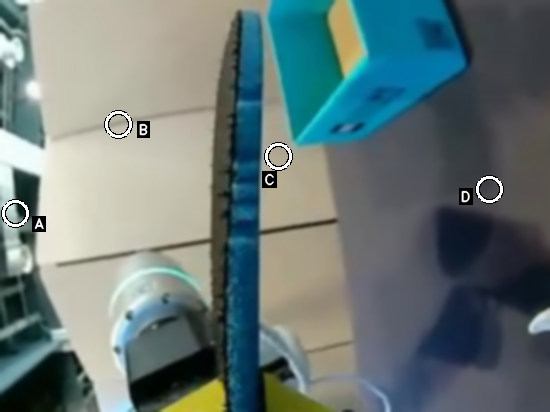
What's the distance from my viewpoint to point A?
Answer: 5.53 metres
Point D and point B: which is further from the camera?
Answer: point B
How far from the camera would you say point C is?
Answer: 1.78 metres
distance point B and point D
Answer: 1.79 metres
